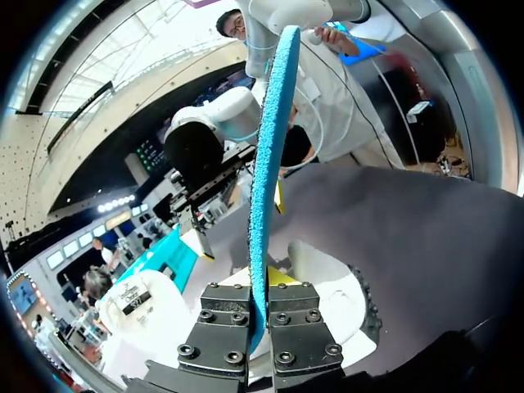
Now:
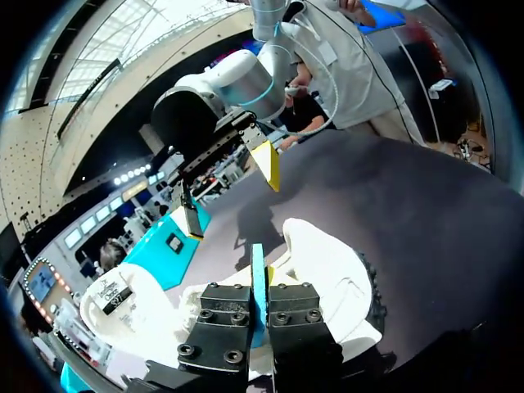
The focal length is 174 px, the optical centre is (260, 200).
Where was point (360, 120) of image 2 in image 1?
[343, 153]
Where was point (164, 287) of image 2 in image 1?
hidden
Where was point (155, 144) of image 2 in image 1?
[140, 175]
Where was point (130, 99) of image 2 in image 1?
[119, 125]
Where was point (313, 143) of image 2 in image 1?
[299, 177]
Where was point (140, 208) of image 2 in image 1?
[123, 238]
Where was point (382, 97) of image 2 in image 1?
[363, 129]
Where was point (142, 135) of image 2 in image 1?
[127, 164]
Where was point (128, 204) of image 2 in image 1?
[112, 233]
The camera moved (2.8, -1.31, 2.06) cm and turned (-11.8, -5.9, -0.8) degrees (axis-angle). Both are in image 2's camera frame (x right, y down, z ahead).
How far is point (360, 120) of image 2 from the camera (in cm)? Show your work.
In image 1: (343, 153)
Lens distortion: too large to triangulate
Depth ≈ 57.6 cm
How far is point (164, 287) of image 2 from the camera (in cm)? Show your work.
In image 1: hidden, so can't triangulate
Depth ≈ 39.8 cm
